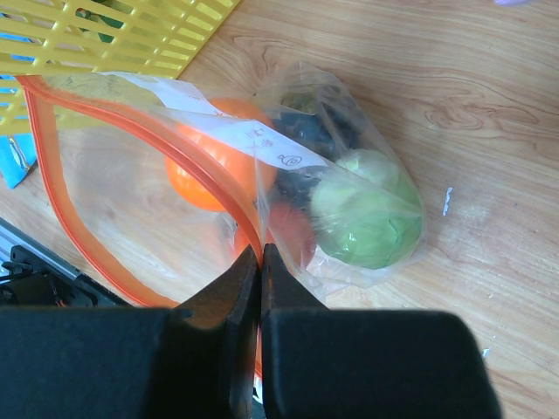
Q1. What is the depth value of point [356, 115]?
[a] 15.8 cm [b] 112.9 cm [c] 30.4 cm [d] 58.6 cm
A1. [c] 30.4 cm

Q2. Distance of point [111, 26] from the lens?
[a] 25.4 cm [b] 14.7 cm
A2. [a] 25.4 cm

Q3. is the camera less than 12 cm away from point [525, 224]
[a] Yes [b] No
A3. [b] No

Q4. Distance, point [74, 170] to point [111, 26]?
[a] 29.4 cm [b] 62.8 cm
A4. [a] 29.4 cm

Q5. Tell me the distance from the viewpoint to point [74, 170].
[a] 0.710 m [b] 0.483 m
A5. [b] 0.483 m

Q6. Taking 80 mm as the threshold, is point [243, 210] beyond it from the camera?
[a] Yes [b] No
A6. [a] Yes

